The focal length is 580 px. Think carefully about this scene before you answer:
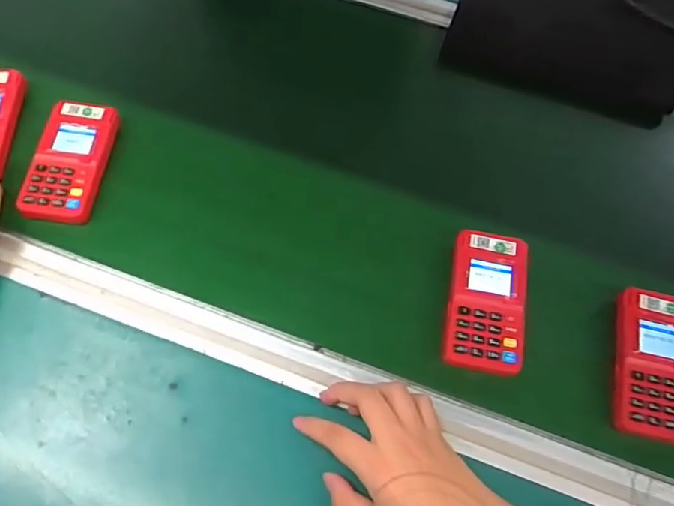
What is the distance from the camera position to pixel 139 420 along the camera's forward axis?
449 mm

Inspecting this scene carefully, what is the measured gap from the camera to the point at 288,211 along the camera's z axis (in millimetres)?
529

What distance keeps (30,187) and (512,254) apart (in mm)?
436

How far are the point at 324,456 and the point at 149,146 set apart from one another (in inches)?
12.76

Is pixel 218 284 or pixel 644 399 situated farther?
pixel 218 284

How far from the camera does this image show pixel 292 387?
0.470 metres

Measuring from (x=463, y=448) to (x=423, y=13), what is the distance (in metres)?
0.497

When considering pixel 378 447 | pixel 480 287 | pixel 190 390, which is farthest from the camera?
pixel 480 287

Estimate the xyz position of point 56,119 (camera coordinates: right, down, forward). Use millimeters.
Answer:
(-267, -127, 546)

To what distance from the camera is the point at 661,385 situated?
1.568 ft

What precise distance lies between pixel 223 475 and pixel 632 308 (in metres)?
0.366

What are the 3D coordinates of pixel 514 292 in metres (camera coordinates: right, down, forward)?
(0.152, 0.034, 0.507)

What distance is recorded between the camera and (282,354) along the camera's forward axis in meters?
0.486

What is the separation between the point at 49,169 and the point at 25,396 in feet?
0.672

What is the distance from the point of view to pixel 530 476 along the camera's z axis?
460mm

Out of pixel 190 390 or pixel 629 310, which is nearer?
pixel 190 390

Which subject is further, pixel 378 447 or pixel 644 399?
pixel 644 399

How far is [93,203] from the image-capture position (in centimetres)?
53.2

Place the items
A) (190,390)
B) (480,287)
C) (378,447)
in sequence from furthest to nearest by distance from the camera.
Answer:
(480,287), (190,390), (378,447)

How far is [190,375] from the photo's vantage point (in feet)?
1.528

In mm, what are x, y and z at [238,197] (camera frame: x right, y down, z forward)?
(-92, -52, 540)

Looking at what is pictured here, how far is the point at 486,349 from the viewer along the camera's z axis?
0.484 metres

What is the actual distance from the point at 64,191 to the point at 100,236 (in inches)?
2.04
